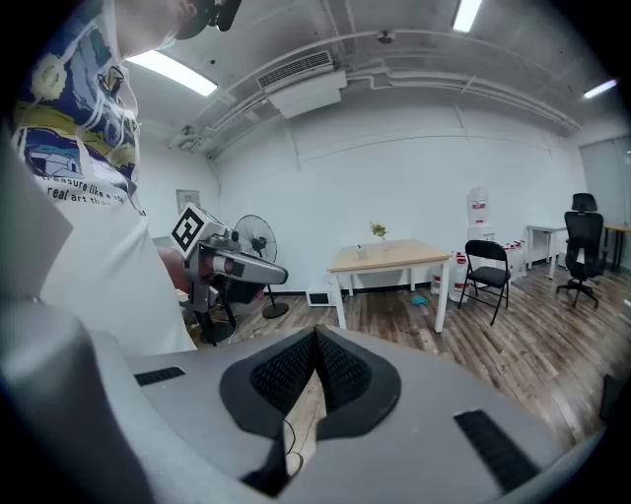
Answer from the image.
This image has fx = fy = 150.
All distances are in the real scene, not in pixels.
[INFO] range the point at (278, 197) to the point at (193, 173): 1.80 m.
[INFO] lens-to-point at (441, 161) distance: 1.47 m.
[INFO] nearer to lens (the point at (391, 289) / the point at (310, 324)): The point at (310, 324).
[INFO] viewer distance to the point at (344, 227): 2.11 m.
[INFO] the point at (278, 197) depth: 2.34 m.
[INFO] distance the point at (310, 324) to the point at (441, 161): 2.77 m.
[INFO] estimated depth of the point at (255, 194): 2.46 m.
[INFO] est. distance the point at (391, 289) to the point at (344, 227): 1.18 m.
